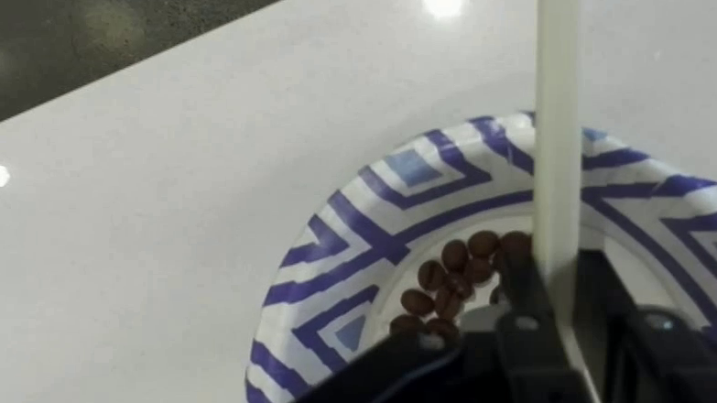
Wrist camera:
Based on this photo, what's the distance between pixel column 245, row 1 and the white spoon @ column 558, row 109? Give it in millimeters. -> 1117 millimeters
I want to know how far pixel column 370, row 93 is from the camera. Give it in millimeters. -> 216 millimeters
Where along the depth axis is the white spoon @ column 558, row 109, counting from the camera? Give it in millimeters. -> 146 millimeters
